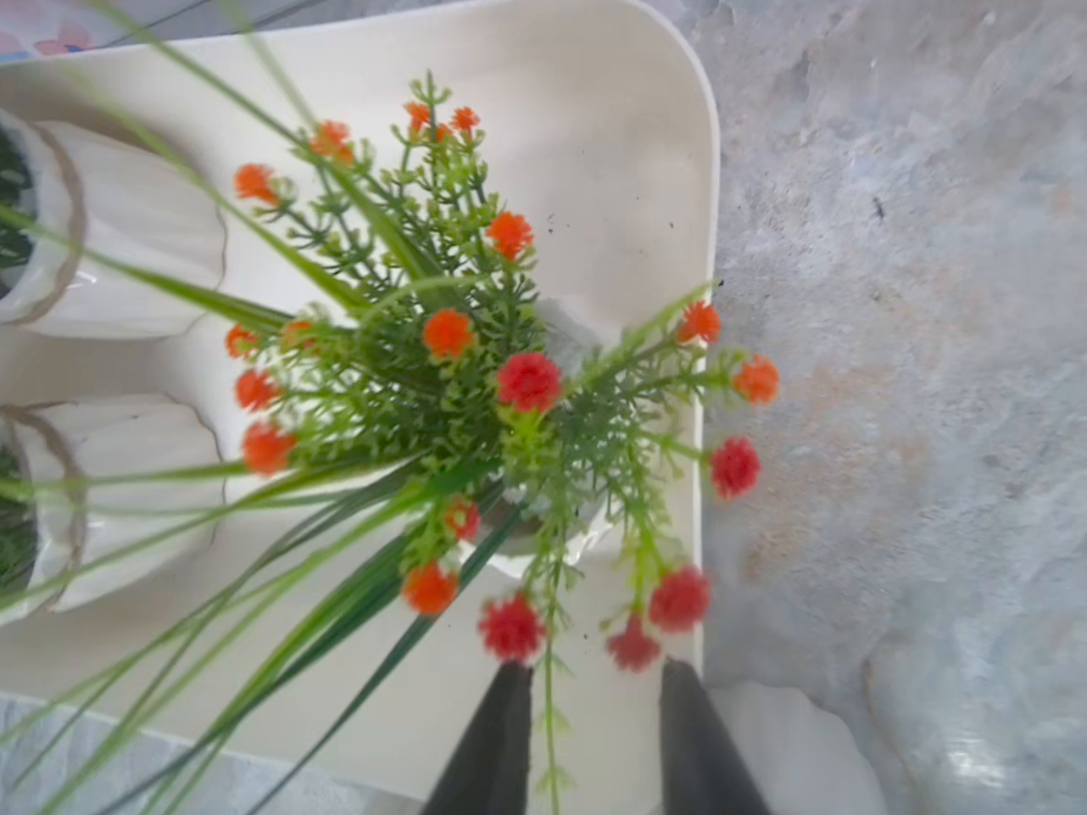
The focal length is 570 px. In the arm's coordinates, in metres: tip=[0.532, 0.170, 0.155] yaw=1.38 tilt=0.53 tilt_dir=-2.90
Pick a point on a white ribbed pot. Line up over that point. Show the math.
White ribbed pot: at (108, 194)
Where the gripper would land: (692, 507)
Gap right in the image ≈ -0.246 m
Gap up in the image ≈ 0.122 m
Image right, in the arm's axes = (cos(yaw), sin(yaw)) = (cos(1.38), sin(1.38)) = (0.190, 0.982)
Image up, in the arm's axes = (-sin(yaw), cos(yaw)) = (-0.982, 0.190)
Move = gap right · image right + gap up · image up = -0.246 · (0.190, 0.982) + 0.122 · (-0.982, 0.190) = (-0.167, -0.218) m
Goal = tip + move = (0.532, 0.170) + (-0.167, -0.218) = (0.365, -0.048) m
Distance to move = √((-0.167)² + (-0.218)²) = 0.275 m
Lined up already (within 0.02 m)? 0.275 ≥ 0.02, so no
